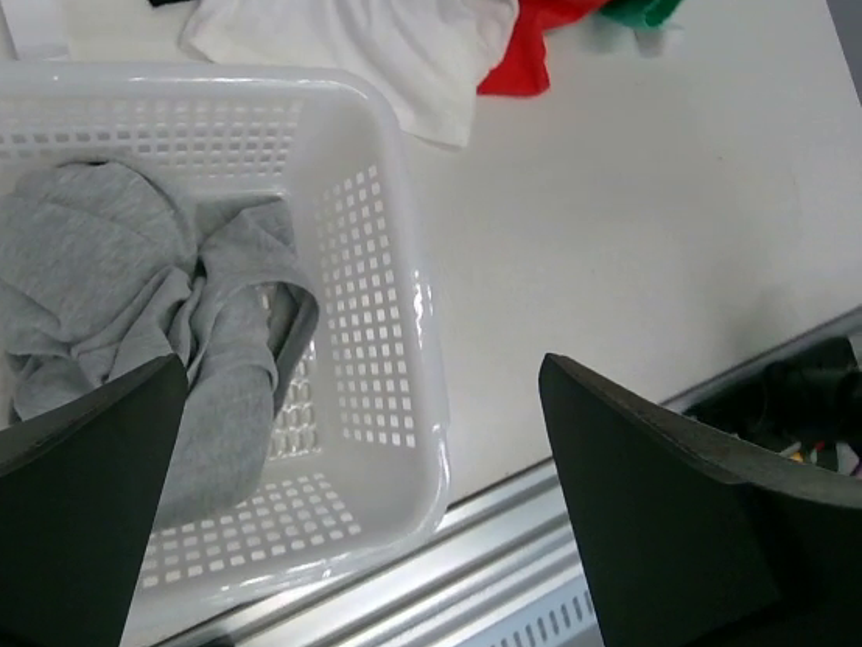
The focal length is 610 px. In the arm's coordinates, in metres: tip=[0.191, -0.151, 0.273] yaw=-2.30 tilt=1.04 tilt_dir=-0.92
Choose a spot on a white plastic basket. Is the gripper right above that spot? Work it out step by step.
White plastic basket: at (367, 300)
Where the gripper would land: (257, 368)
Error right in the image: about 0.066 m
Error up in the image: about 0.040 m
Image right, in the arm's axes = (cos(yaw), sin(yaw)) = (cos(-2.30), sin(-2.30)) = (-0.666, -0.746)
Image up, in the arm's axes = (-sin(yaw), cos(yaw)) = (0.746, -0.666)
Move = error right * image right + error up * image up = 0.066 * (-0.666, -0.746) + 0.040 * (0.746, -0.666) = (-0.014, -0.076) m
Target = tip + move = (0.191, -0.151) + (-0.014, -0.076) = (0.177, -0.227) m
Distance to move = sqrt((-0.014)^2 + (-0.076)^2) = 0.077 m
Lined up (within 0.02 m)? 0.077 >= 0.02, so no
